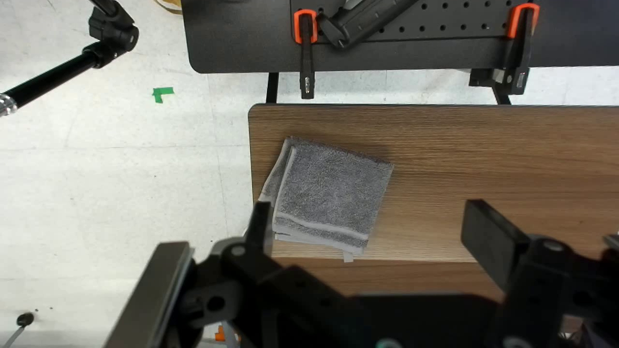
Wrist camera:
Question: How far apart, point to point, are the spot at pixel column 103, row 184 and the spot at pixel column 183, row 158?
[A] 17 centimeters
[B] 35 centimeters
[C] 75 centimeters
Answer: B

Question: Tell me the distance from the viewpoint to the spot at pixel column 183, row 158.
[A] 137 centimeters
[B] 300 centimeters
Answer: A

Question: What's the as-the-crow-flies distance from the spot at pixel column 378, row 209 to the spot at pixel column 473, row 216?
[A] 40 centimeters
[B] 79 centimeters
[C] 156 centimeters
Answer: A

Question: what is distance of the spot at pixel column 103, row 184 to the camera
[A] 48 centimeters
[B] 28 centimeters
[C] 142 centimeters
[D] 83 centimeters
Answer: C

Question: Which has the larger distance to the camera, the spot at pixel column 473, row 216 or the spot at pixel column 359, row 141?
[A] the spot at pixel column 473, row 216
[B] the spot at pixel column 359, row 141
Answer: B

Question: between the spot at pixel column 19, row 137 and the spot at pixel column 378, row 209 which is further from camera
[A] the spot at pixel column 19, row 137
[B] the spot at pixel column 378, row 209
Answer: A

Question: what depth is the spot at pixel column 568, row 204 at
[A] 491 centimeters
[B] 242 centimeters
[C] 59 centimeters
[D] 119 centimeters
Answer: C

